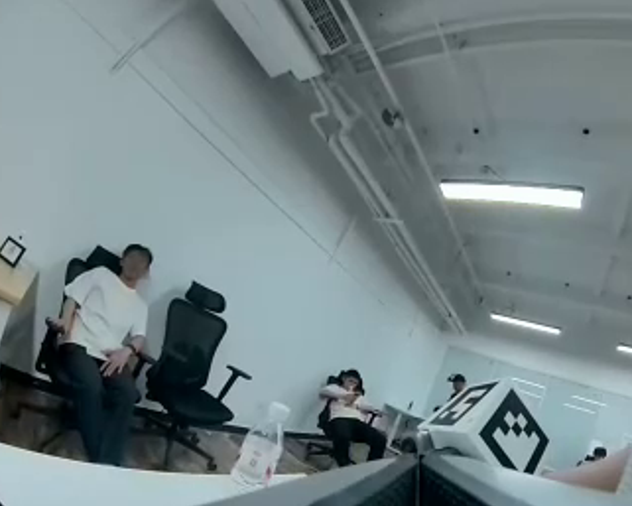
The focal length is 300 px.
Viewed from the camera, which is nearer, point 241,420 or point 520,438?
point 520,438

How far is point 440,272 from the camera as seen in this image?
4.37m

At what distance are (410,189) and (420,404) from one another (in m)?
3.92

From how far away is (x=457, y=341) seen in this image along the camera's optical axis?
5109mm

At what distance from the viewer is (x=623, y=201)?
1970 mm

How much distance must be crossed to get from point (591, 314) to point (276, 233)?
4948 mm

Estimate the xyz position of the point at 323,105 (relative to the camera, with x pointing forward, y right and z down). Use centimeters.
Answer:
(242.5, 1.9, -120.4)

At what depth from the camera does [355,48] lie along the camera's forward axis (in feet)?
7.80

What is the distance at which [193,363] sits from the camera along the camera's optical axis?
7.185ft

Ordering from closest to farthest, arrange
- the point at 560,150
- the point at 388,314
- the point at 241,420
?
the point at 560,150, the point at 241,420, the point at 388,314

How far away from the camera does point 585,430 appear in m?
2.91

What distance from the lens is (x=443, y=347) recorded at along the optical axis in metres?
5.22

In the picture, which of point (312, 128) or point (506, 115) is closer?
point (506, 115)

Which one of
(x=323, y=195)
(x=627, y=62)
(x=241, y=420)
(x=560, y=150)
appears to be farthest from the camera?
(x=323, y=195)

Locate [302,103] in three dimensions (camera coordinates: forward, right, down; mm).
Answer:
(2941, -186, -1466)

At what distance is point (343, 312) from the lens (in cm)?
354.6

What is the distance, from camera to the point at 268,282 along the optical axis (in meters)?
2.88

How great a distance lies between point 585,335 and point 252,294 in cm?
541.5

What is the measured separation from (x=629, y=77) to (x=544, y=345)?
4570 millimetres

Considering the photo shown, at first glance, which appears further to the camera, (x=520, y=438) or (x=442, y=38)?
(x=442, y=38)

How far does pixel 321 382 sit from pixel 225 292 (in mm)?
1609

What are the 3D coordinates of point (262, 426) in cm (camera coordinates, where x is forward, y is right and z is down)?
(43.1, -9.6, 26.4)

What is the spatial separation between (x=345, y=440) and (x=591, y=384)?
14.290ft
